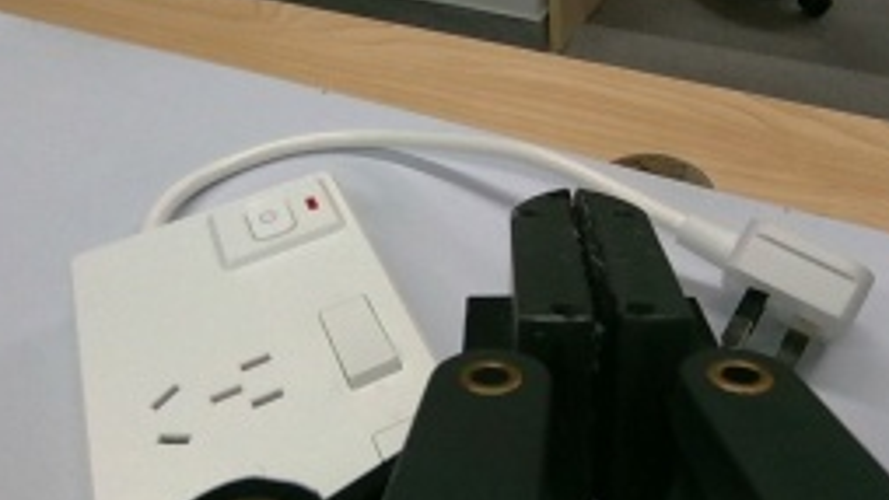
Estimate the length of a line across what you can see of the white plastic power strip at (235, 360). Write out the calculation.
True size: about 8.3 cm
Edges: (89, 432), (390, 284)
Apparent size = sqrt((390 - 89)^2 + (432 - 284)^2) = 335 px
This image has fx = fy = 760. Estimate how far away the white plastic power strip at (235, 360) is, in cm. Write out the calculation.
Distance = focal length * true size / apparent size = 760 * 8.3 / 335 = 18.8 cm
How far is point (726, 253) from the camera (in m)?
0.218
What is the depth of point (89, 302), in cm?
21.9
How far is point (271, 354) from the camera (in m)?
0.200
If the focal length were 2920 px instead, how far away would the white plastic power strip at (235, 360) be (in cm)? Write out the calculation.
Distance = focal length * true size / apparent size = 2920 * 8.3 / 335 = 72.3 cm
